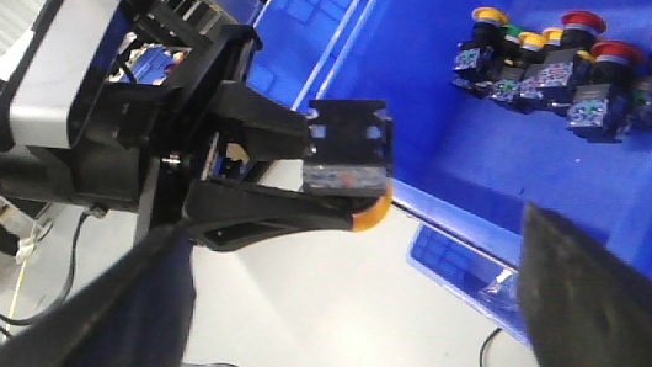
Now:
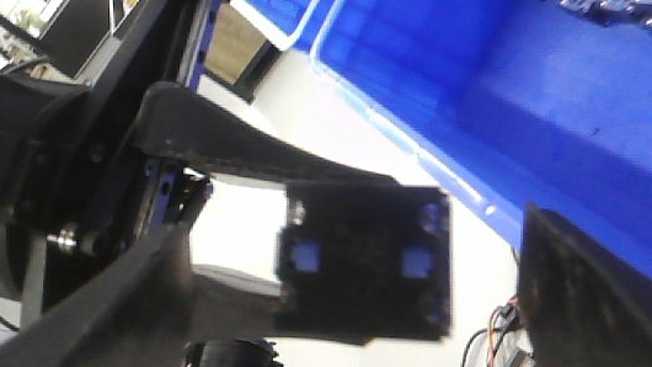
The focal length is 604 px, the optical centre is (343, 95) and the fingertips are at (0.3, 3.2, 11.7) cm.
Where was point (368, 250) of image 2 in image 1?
[349, 128]
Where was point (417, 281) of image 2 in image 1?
[373, 139]
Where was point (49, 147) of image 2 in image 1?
[166, 108]
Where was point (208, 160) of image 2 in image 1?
[255, 120]
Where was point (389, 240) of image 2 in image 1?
[360, 123]
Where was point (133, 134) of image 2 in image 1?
[209, 109]
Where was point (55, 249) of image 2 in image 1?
[166, 166]
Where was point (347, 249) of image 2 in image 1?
[339, 127]
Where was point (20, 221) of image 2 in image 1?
[150, 145]
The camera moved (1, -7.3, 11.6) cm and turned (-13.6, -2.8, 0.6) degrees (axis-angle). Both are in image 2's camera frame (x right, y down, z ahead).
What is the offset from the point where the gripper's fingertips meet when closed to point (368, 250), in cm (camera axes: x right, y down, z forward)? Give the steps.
Same point in image 1: (349, 128)
Lens distortion: small
Without the rotation = (349, 128) rotated by (13.6, 2.8, -0.6) degrees = (379, -17)
Disparity in y = -17 - 250 = -267 px
Pixels from centre = -17 - 95 = -112 px
Depth = (focal length · move down - pixels from centre · move ahead) / disparity = (604 · (-7.3) - (-112) · 11.6) / (-267) = (-4409.2 - (-1299.2)) / (-267) = -3110 / (-267) = 11.6 cm
Right of the camera = (x - centre x) · depth / focal length = (368 - 343) · 11.6 / 604 = 0.5 cm
Down from the camera = (y - centre y) · depth / focal length = (250 - 95) · 11.6 / 604 = 3.0 cm
Offset = (right, down, depth) - fingertips = (0.5, 3.0, 11.6) - (0.3, 3.2, 11.7) = (0.2, -0.2, -0.1) cm
Between the fingers? yes
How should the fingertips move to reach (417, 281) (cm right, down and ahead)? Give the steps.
Same point in image 1: (373, 139)
Lens distortion: small
Without the rotation = (373, 139) rotated by (13.6, 2.8, -0.6) degrees = (403, -6)
Disparity in y = -6 - 281 = -287 px
Pixels from centre = -6 - 95 = -101 px
Depth = (focal length · move down - pixels from centre · move ahead) / disparity = (604 · (-7.3) - (-101) · 11.6) / (-287) = (-4409.2 - (-1171.6)) / (-287) = -3237.6 / (-287) = 11.3 cm
Right of the camera = (x - centre x) · depth / focal length = (417 - 343) · 11.3 / 604 = 1.4 cm
Down from the camera = (y - centre y) · depth / focal length = (281 - 95) · 11.3 / 604 = 3.5 cm
Offset = (right, down, depth) - fingertips = (1.4, 3.5, 11.3) - (0.3, 3.2, 11.7) = (1.1, 0.3, -0.4) cm
Between the fingers? yes
